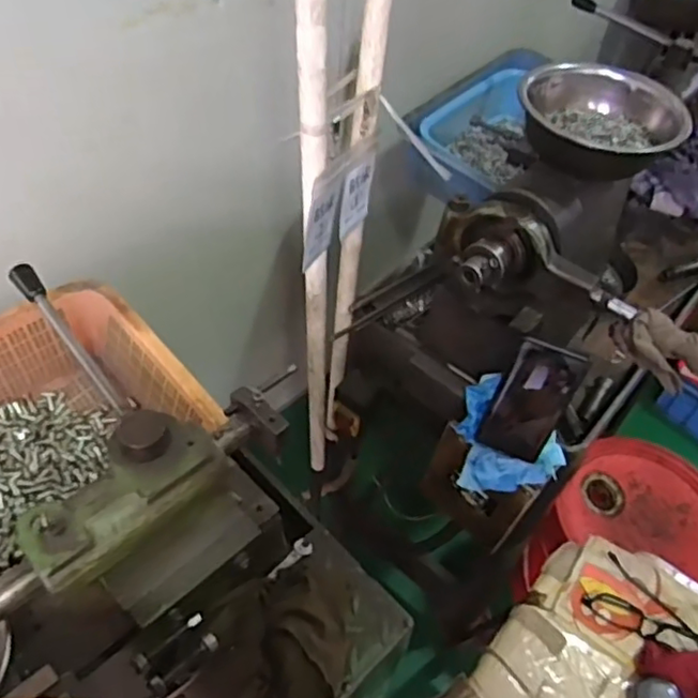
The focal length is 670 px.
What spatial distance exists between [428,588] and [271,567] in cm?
74.1

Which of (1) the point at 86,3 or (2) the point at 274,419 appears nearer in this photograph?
(2) the point at 274,419

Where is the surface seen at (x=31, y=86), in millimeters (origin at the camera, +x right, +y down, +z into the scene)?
(-364, -302, 766)

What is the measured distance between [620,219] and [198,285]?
660 millimetres

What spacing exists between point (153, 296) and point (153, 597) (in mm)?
615

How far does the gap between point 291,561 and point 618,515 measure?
0.71m

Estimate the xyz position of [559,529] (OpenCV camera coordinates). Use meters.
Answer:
(0.354, 0.304, 1.124)

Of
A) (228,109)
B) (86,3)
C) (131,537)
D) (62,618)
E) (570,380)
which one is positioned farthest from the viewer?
(228,109)

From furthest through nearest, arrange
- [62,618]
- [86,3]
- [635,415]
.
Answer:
[635,415] → [86,3] → [62,618]

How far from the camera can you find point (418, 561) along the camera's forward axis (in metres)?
1.32

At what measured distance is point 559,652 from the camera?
0.67 m

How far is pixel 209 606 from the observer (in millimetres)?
605

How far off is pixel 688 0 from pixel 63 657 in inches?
77.94

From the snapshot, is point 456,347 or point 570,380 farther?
point 456,347

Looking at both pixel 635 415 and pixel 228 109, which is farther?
pixel 635 415

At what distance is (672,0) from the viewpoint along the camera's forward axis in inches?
68.60

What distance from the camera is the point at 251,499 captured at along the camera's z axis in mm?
622

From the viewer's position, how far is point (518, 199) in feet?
2.29

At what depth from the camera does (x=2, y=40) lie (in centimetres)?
72.6

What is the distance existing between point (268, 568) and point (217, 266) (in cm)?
59.9

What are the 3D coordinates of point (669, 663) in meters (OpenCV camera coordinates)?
(0.315, 0.309, 0.656)

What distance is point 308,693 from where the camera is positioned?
592 mm

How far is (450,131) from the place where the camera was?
3.731 ft
